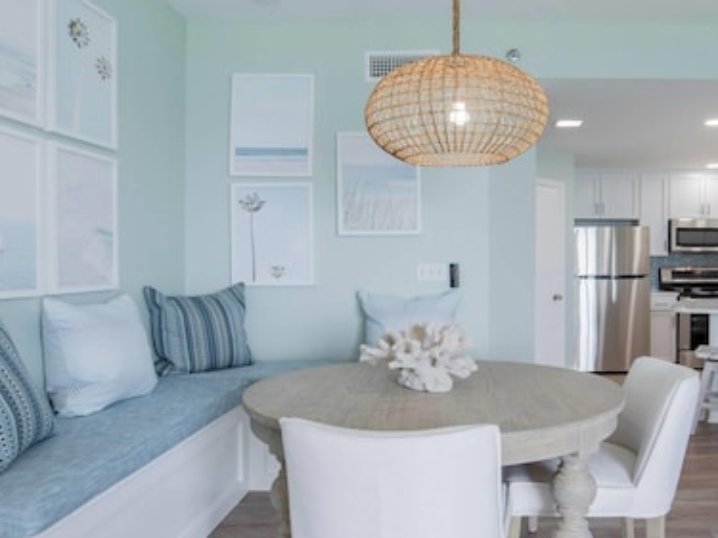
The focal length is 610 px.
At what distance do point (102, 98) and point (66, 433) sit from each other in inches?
57.9

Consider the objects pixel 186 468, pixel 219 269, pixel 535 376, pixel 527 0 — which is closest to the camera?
pixel 535 376

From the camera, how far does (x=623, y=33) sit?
10.7ft

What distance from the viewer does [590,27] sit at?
129 inches

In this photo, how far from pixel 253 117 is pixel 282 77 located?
0.28m

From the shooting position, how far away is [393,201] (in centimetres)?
347

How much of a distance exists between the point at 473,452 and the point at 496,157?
124 centimetres

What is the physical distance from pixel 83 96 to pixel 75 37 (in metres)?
0.23

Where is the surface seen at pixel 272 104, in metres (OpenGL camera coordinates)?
(-0.47, 0.93, -3.55)

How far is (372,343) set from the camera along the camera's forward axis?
3238 mm

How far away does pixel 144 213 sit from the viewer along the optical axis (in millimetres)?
3211

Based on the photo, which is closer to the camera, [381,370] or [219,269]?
[381,370]

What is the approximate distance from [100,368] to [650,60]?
3104 millimetres

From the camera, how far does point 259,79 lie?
11.7ft

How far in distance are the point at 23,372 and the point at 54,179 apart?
2.90 feet

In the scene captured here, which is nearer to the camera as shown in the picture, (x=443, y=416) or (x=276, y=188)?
(x=443, y=416)

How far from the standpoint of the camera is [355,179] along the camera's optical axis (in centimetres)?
348

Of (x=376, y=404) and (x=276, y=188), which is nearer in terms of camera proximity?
(x=376, y=404)

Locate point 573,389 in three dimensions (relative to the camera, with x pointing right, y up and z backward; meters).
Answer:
(0.69, -0.39, -1.87)

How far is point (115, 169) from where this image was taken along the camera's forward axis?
9.67 feet

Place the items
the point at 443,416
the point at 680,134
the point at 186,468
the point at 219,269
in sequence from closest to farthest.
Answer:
1. the point at 443,416
2. the point at 186,468
3. the point at 219,269
4. the point at 680,134

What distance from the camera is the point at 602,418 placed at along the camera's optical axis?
1.57 m

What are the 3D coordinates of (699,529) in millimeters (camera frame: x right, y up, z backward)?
(1423, -1092, -2372)
